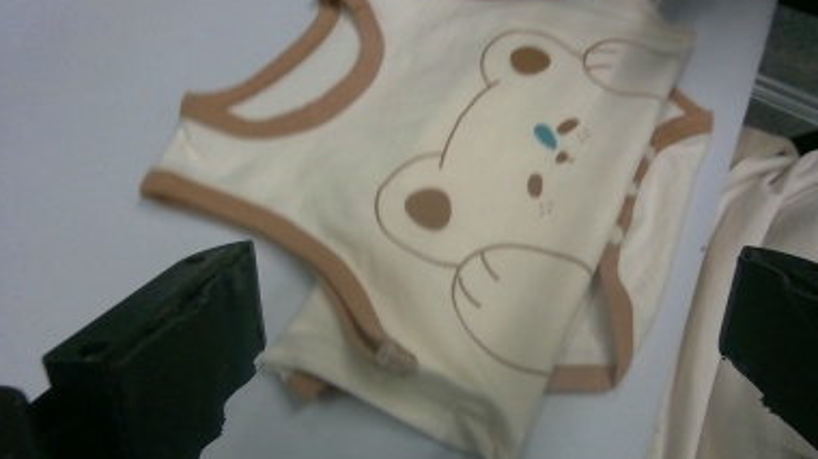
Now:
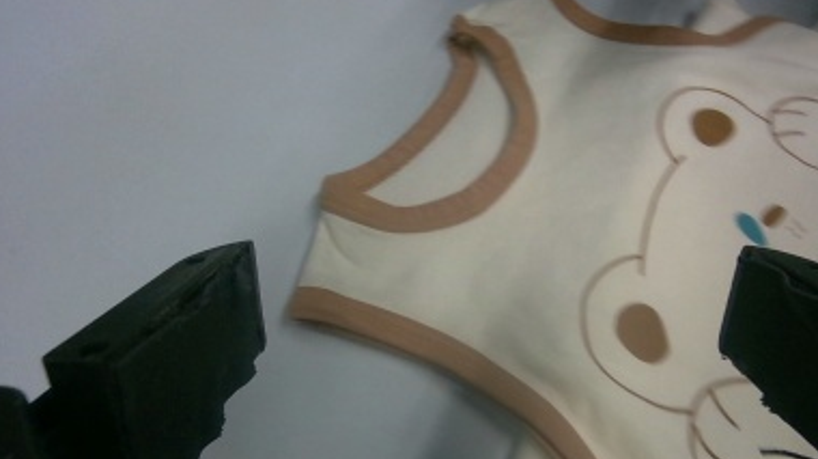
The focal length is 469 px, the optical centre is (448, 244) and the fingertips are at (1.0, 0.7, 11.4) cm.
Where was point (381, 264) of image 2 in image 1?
[226, 159]
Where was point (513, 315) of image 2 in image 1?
[326, 196]
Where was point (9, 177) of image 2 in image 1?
out of view
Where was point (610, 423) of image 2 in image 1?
[385, 271]
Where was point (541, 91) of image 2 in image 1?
[389, 35]
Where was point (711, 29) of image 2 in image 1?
out of view
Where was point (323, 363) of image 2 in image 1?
[164, 227]
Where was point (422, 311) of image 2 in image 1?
[253, 192]
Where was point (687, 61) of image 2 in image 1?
[518, 11]
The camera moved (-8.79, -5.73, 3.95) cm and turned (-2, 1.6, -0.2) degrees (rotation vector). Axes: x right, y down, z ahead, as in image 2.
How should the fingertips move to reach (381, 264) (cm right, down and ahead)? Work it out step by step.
Match in image 1: (226, 159)
Lens distortion: small
With the camera's turn undone = (226, 159) rotated by (2, -1.6, 0.2) degrees = (208, 140)
Disparity in x = 208 - 381 = -173 px
Pixels from centre = 208 - 448 = -240 px
Depth = (focal length * move right - pixels from centre * move ahead) / disparity = (469 * (-8.79) - (-240) * 3.95) / (-173) = (-4122.51 - (-948)) / (-173) = -3174.51 / (-173) = 18.3 cm
Right of the camera = (x - centre x) * depth / focal length = (381 - 448) * 18.3 / 469 = -2.6 cm
Down from the camera = (y - centre y) * depth / focal length = (264 - 244) * 18.3 / 469 = 0.8 cm
Offset = (right, down, depth) - fingertips = (-2.6, 0.8, 18.3) - (1.0, 0.7, 11.4) = (-3.6, 0.1, 6.9) cm
Is that point where the fingertips would close? no
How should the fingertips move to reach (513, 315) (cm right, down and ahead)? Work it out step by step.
Match in image 1: (326, 196)
Lens distortion: small
With the camera's turn undone = (326, 196) rotated by (2, -1.6, 0.2) degrees = (312, 178)
Disparity in x = 312 - 513 = -201 px
Pixels from centre = 312 - 448 = -136 px
Depth = (focal length * move right - pixels from centre * move ahead) / disparity = (469 * (-8.79) - (-136) * 3.95) / (-201) = (-4122.51 - (-537.2)) / (-201) = -3585.31 / (-201) = 17.8 cm
Right of the camera = (x - centre x) * depth / focal length = (513 - 448) * 17.8 / 469 = 2.5 cm
Down from the camera = (y - centre y) * depth / focal length = (315 - 244) * 17.8 / 469 = 2.7 cm
Offset = (right, down, depth) - fingertips = (2.5, 2.7, 17.8) - (1.0, 0.7, 11.4) = (1.5, 2.0, 6.4) cm
Is that point where the fingertips would close? no
